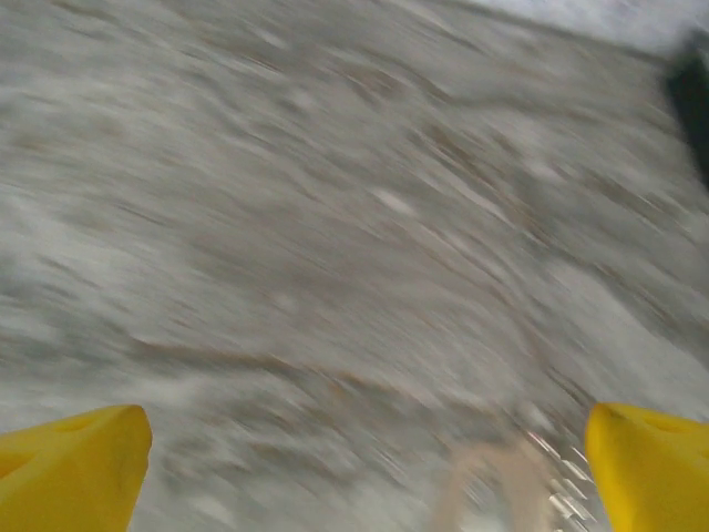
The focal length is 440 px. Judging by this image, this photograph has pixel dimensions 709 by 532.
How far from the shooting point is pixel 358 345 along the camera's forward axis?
0.270 m

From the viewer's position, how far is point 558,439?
282 millimetres

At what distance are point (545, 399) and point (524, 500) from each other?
6.6 centimetres

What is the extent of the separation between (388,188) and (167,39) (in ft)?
0.675

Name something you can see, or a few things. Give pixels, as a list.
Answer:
- keyring (449, 492)

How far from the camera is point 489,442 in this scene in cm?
26.7

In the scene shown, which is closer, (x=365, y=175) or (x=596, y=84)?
(x=365, y=175)

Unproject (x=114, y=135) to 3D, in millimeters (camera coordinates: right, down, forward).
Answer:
(-162, -87, 284)

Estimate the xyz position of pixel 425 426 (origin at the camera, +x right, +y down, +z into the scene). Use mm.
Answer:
(40, 96, 261)

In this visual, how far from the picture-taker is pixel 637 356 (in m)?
0.329

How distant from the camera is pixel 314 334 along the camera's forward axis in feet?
0.871

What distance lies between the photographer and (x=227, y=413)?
233 mm

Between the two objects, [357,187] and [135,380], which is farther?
[357,187]

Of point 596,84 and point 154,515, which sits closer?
point 154,515

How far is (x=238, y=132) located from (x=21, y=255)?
15.4cm

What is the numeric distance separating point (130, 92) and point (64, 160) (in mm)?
69

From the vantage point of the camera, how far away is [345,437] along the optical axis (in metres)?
0.245

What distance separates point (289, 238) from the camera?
289mm
